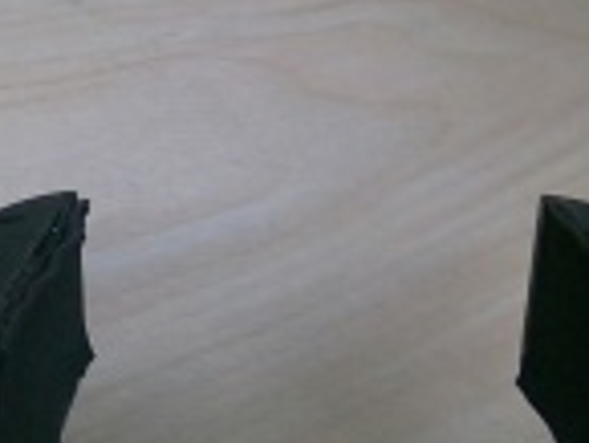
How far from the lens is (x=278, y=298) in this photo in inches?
5.01

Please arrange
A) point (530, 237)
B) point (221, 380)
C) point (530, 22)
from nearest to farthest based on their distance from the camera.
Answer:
point (221, 380) < point (530, 237) < point (530, 22)

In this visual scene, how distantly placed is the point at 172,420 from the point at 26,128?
50 mm

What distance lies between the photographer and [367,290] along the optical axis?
13.1 cm

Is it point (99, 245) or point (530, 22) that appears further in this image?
point (530, 22)

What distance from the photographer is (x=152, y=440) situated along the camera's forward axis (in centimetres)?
11.4

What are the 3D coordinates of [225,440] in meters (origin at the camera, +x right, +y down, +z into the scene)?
(-0.009, 0.029, 0.116)

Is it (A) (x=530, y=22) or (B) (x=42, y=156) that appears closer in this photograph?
(B) (x=42, y=156)

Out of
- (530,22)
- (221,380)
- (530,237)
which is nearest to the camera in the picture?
(221,380)

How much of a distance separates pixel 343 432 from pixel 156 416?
0.025 m

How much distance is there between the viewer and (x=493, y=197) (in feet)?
0.469

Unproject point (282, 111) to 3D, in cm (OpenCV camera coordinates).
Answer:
(-0.2, -1.8, 14.3)

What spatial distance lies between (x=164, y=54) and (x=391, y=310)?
5.5 centimetres

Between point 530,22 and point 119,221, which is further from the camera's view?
point 530,22

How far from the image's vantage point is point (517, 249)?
5.48 inches

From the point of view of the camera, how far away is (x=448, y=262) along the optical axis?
136 millimetres

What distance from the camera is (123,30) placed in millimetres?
144

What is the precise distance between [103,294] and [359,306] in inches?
1.45

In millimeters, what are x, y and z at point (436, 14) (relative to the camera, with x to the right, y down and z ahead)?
(25, -37, 159)

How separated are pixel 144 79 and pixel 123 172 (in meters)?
0.018

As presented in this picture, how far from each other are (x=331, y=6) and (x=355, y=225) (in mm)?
43

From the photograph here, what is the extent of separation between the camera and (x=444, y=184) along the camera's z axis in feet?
0.467

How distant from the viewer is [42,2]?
0.143 meters
